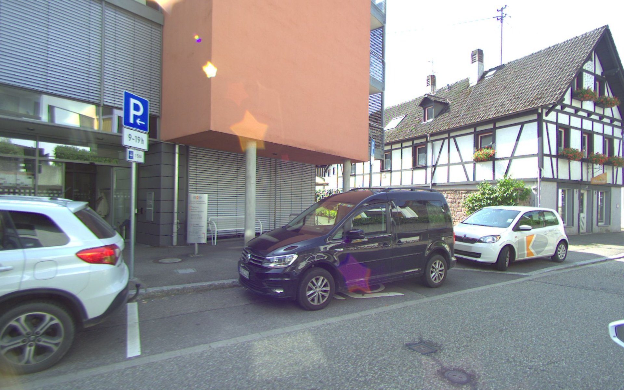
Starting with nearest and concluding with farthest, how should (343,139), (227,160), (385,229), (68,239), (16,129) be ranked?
(68,239) → (385,229) → (16,129) → (227,160) → (343,139)

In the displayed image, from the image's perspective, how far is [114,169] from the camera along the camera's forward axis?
11.8m

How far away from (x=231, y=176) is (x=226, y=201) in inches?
33.2

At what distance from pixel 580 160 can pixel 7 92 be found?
2098cm

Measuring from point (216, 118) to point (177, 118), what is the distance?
1.47 m

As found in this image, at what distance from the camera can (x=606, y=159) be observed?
15744 mm

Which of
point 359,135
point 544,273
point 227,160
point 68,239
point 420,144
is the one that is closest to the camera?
point 68,239

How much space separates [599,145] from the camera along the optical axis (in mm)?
16061

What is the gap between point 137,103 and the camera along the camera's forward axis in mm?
5940

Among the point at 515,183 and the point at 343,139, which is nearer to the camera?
the point at 343,139

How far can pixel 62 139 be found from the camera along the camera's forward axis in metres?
9.35

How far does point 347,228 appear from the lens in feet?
16.7

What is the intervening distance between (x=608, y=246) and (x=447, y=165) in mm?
7742

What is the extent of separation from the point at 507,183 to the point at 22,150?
18121mm

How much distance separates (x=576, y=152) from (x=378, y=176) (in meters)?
10.9

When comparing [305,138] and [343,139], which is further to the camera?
[343,139]

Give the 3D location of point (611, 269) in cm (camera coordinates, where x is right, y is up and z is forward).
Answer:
(701, -164, 755)

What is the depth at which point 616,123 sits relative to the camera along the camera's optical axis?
17.0m

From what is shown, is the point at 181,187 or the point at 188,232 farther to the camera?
the point at 181,187

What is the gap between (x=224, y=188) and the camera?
11059 millimetres

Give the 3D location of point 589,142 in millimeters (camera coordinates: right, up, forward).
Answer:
(13400, 2564, 15600)

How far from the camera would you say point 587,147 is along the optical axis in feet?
50.8

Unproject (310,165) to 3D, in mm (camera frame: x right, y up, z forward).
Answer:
(-167, 1367, 14520)
